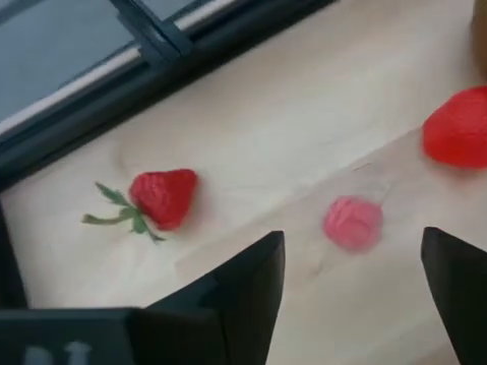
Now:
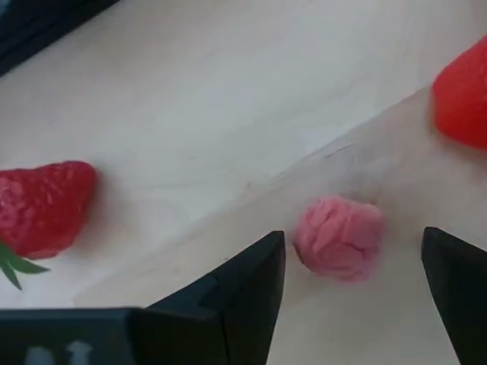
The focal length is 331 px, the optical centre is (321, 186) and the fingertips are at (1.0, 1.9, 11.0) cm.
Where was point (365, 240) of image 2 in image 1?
[369, 219]
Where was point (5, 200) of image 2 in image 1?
[156, 189]
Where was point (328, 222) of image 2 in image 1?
[346, 207]
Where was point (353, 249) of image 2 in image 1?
[361, 224]
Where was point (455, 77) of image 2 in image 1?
[435, 121]
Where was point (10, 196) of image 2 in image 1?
[159, 186]
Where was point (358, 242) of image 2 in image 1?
[365, 220]
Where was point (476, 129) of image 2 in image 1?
[447, 152]
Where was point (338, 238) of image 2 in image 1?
[351, 217]
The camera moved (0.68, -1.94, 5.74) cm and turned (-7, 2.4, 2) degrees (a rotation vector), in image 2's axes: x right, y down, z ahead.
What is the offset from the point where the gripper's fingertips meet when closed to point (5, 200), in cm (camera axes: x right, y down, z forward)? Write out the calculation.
Match in image 1: (156, 189)
Lens distortion: small
Corrected for the turn = (156, 189) rotated by (7, -2.4, -2) degrees = (137, 154)
Disparity in x = 137 − 5 = 132 px
Pixels from centre = 137 − 321 = -184 px
Depth = (focal length × move right − pixels from centre × move ahead) ÷ disparity = (331 × 0.68 − (-184) × 5.74) ÷ 132 = (225.08 − (-1056.16)) ÷ 132 = 1281.24 ÷ 132 = 9.7 cm
Right of the camera = (x − centre x) × depth ÷ focal length = (5 − 321) × 9.7 ÷ 331 = -9.3 cm
Down from the camera = (y − centre y) × depth ÷ focal length = (200 − 186) × 9.7 ÷ 331 = 0.4 cm
Offset = (right, down, depth) − fingertips = (-9.3, 0.4, 9.7) − (1.0, 1.9, 11.0) = (-10.3, -1.5, -1.3) cm
Would the fingertips close on that exact spot? no
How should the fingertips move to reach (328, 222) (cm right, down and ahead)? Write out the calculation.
Match in image 1: (346, 207)
Lens distortion: small
Corrected for the turn = (346, 207) rotated by (7, -2.4, -2) degrees = (332, 166)
Disparity in y = 166 − 222 = -56 px
Pixels from centre = 166 − 186 = -20 px
Depth = (focal length × move down − pixels from centre × move ahead) ÷ disparity = (331 × (-1.94) − (-20) × 5.74) ÷ (-56) = (-642.14 − (-114.8)) ÷ (-56) = -527.34 ÷ (-56) = 9.4 cm
Right of the camera = (x − centre x) × depth ÷ focal length = (328 − 321) × 9.4 ÷ 331 = 0.2 cm
Down from the camera = (y − centre y) × depth ÷ focal length = (222 − 186) × 9.4 ÷ 331 = 1.0 cm
Offset = (right, down, depth) − fingertips = (0.2, 1.0, 9.4) − (1.0, 1.9, 11.0) = (-0.8, -0.9, -1.6) cm
Would the fingertips close on that exact spot? maybe
